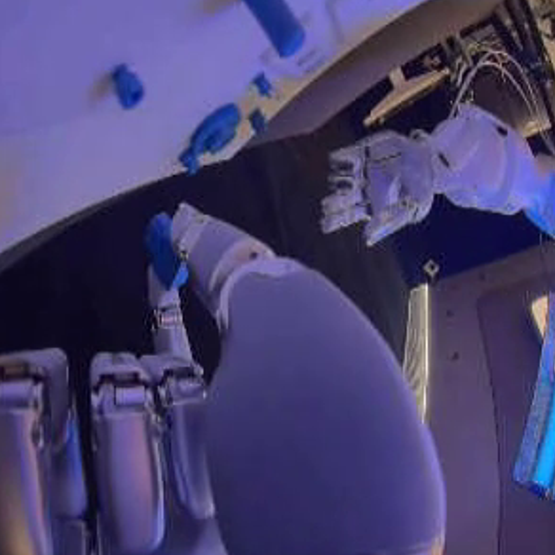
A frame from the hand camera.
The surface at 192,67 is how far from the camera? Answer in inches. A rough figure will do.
5 inches
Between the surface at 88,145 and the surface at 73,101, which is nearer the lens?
the surface at 73,101
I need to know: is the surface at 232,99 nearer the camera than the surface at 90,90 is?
no
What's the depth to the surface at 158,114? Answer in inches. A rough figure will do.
6 inches
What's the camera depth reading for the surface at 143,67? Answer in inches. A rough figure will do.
4 inches
